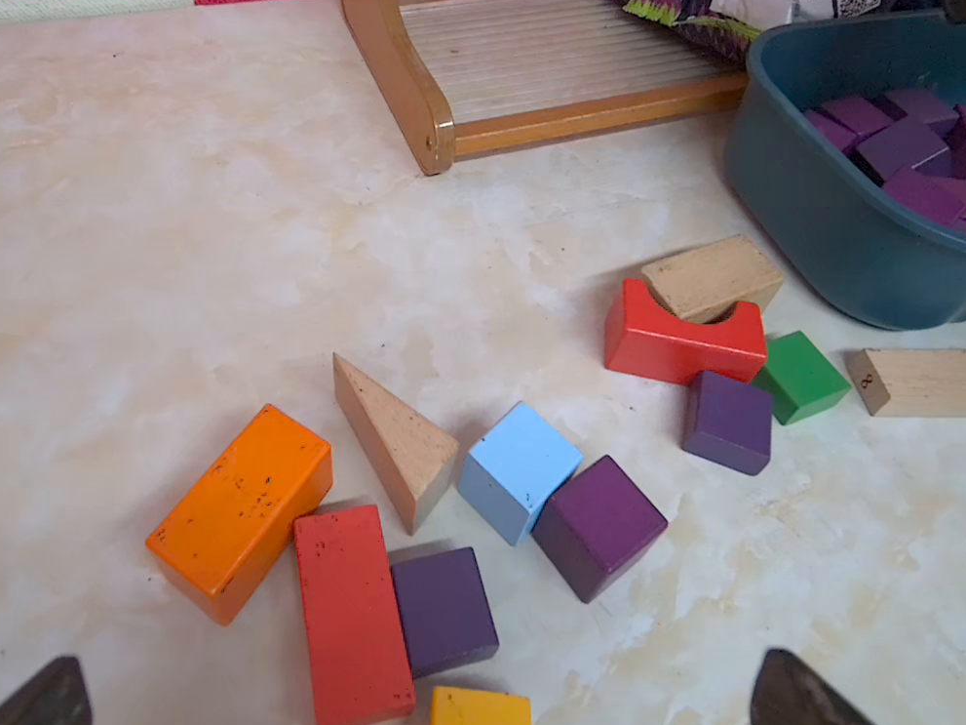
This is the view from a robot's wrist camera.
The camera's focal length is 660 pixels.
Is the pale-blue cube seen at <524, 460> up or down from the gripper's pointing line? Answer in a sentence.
For pointing at the pale-blue cube seen at <524, 460>, the required vertical shift in the end effector's frame is down.
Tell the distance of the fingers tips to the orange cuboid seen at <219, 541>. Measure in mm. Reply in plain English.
Straight-line range from the fingertips to the orange cuboid seen at <219, 541>: 126 mm.
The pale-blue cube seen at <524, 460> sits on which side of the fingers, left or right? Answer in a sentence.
With respect to the fingers, the pale-blue cube seen at <524, 460> is located on the right.
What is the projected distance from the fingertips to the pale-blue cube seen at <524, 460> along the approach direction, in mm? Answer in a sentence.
The remaining forward travel before the fingers are even with the pale-blue cube seen at <524, 460> is 119 mm.
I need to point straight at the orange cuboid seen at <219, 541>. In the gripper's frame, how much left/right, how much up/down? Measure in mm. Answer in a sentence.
To center the orange cuboid seen at <219, 541> on the tool axis, the gripper moves 60 mm left and 65 mm down.
